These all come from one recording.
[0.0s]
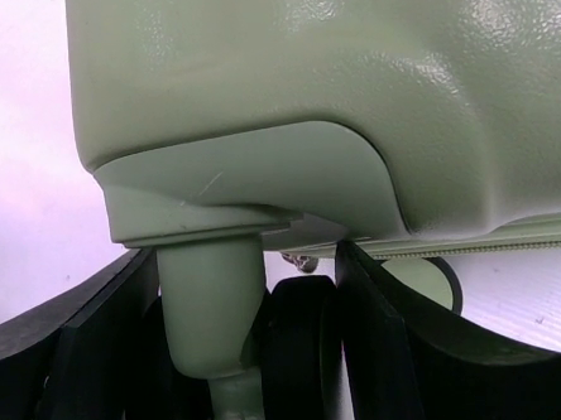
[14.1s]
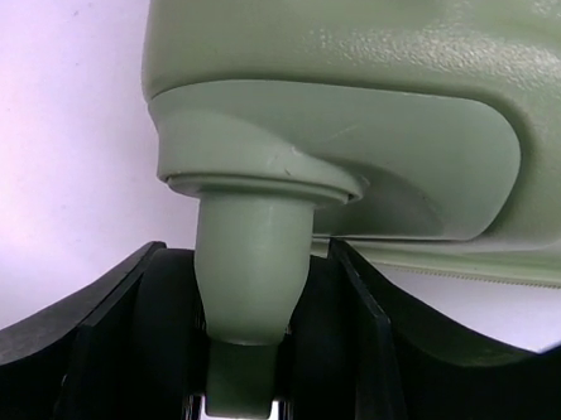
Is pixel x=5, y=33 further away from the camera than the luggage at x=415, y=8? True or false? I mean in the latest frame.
True.
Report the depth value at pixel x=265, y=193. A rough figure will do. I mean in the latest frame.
~11 cm.
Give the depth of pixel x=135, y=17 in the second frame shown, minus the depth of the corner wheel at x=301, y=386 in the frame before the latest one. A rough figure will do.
24 cm.
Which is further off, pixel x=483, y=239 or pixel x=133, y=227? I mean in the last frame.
Pixel x=133, y=227.
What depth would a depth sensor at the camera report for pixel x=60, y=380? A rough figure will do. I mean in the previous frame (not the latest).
~8 cm.
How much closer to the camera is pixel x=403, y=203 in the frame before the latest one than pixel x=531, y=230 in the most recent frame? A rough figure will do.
2 cm.
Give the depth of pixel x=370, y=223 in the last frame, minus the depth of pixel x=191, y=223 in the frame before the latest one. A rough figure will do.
3 cm.
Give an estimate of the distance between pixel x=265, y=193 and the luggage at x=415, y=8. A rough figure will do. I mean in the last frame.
~5 cm.
